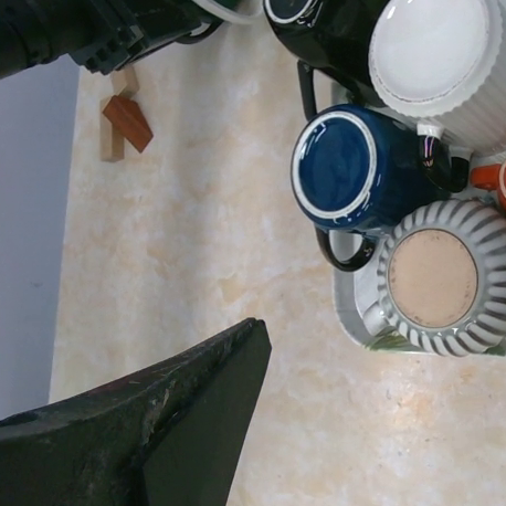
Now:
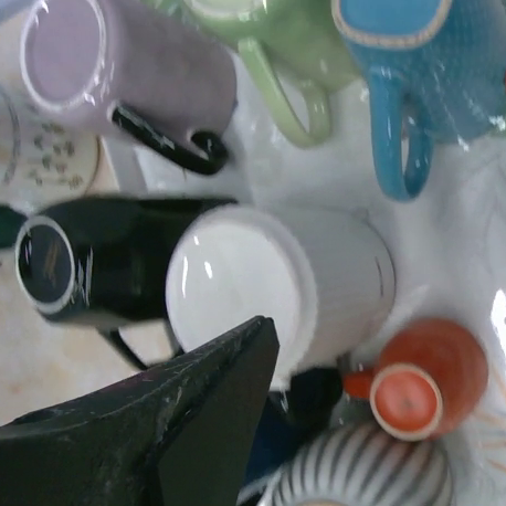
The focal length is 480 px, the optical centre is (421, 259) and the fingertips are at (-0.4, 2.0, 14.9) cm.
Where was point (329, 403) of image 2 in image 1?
[454, 188]
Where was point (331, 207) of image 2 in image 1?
out of view
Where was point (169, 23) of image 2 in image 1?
out of view
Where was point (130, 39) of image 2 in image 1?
out of view
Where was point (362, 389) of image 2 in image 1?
[489, 175]
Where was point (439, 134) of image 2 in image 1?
out of view
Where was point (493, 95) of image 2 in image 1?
out of view
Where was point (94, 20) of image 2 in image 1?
out of view
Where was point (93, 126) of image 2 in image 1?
out of view
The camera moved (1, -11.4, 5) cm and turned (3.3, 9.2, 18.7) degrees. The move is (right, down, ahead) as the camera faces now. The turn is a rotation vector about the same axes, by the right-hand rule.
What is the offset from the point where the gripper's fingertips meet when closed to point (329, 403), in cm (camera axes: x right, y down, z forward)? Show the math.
Match in image 1: (454, 188)
Lens distortion: small
Without the rotation = (454, 188) rotated by (-3.3, -9.2, -18.7) degrees = (358, 221)
Shift in y = 221 - 403 = -182 px
Pixels from centre = 221 - 259 = -38 px
Depth = (focal length * move down - pixels from centre * move ahead) / shift = (480 * (-11.4) - (-38) * 5) / (-182) = (-5472 - (-190)) / (-182) = -5282 / (-182) = 29.0 cm
Right of the camera = (x - centre x) * depth / focal length = (329 - 421) * 29.0 / 480 = -5.6 cm
Down from the camera = (y - centre y) * depth / focal length = (403 - 259) * 29.0 / 480 = 8.7 cm
Offset = (right, down, depth) - fingertips = (-5.6, 8.7, 29.0) - (-0.4, 2.0, 14.9) = (-5.2, 6.7, 14.1) cm
Between the fingers? no
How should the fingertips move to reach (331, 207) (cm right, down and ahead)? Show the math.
Match in image 1: out of view, so can't triangulate
Depth ~ 30.7 cm
Right of the camera = (x - centre x) * depth / focal length = (331 - 421) * 30.7 / 480 = -5.8 cm
Down from the camera = (y - centre y) * depth / focal length = (207 - 259) * 30.7 / 480 = -3.3 cm
Offset = (right, down, depth) - fingertips = (-5.8, -3.3, 30.7) - (-0.4, 2.0, 14.9) = (-5.4, -5.3, 15.8) cm
Between the fingers? no
